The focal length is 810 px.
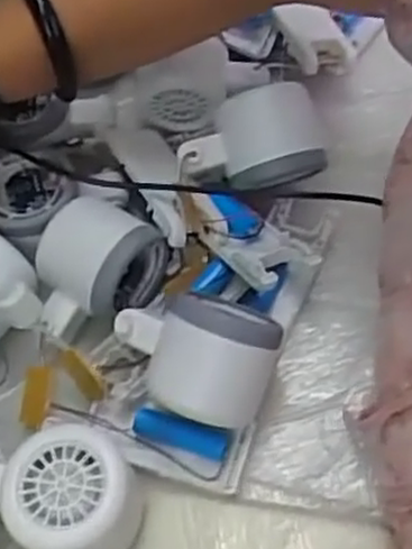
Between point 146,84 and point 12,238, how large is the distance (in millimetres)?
132

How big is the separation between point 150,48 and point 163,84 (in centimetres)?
6.7

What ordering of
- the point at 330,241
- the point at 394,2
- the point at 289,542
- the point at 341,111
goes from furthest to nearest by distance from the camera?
1. the point at 341,111
2. the point at 330,241
3. the point at 289,542
4. the point at 394,2

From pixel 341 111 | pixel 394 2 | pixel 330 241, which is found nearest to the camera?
pixel 394 2

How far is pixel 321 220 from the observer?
473 mm

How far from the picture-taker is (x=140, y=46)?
42.3 cm

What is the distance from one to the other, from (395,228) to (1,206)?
21.4cm

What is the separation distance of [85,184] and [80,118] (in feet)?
0.218

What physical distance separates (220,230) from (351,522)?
169 mm

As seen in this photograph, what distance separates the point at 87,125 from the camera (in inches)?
19.63

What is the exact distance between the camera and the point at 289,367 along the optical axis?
436 millimetres

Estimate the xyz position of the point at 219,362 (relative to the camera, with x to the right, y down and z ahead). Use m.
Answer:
(0.006, 0.041, 0.384)

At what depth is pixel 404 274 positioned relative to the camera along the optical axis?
393 mm

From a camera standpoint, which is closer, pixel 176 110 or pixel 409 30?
pixel 409 30

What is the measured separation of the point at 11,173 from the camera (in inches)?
18.15

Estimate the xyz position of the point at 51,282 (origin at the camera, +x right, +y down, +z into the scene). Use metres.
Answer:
(-0.085, 0.004, 0.444)

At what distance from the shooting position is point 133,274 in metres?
0.443

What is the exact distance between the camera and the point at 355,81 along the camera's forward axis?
531mm

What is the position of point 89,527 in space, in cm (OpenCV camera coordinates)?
(-5.0, 10.8, 35.2)

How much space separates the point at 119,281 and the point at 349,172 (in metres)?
0.169

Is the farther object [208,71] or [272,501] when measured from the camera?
[208,71]

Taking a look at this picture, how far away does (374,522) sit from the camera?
39.3cm

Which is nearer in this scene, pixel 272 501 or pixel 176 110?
pixel 272 501
